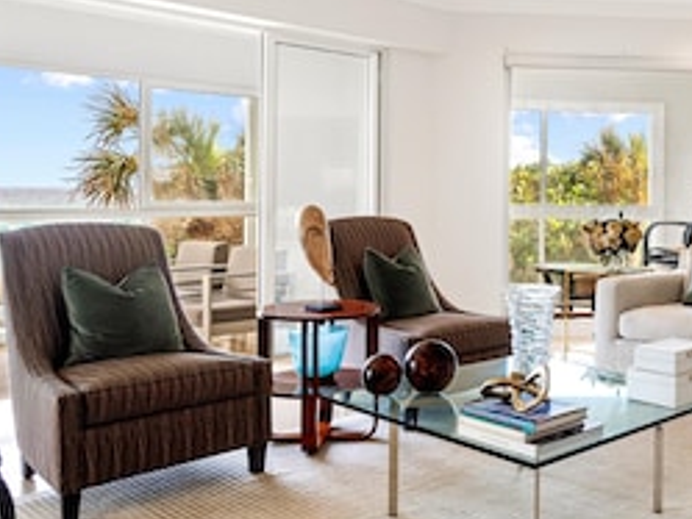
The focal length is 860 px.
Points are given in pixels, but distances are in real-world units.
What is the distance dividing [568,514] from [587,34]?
406 centimetres

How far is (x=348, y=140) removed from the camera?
6.16m

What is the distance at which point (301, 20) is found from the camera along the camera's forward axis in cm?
550

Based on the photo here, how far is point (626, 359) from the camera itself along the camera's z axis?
4602 mm

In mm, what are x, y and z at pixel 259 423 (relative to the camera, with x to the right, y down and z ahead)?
(-299, 629, 3606)

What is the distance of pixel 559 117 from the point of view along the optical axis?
7.26 metres

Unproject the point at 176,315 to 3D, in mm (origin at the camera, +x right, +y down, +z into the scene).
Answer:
(-655, 217, 3868)

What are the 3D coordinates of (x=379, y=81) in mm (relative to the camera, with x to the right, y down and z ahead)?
(256, -1263, 6157)

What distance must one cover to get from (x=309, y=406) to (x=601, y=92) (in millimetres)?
4682

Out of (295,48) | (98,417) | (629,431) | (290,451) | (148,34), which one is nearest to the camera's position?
(629,431)

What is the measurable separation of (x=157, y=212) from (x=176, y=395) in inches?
122

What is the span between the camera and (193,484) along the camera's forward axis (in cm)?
359

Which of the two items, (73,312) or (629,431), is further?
(73,312)

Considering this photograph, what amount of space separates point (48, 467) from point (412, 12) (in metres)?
3.93

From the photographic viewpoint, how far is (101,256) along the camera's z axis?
12.6 feet

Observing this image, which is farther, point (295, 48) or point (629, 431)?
point (295, 48)

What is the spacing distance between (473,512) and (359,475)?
612mm

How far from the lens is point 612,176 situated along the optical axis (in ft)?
24.0

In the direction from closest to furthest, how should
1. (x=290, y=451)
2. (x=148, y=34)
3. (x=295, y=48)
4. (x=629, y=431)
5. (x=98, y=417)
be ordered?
(x=629, y=431), (x=98, y=417), (x=290, y=451), (x=295, y=48), (x=148, y=34)

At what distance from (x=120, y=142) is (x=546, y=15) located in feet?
10.7

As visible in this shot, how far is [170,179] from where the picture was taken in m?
6.76

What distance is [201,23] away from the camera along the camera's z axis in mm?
5412

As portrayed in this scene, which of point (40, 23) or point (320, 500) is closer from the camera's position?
point (320, 500)
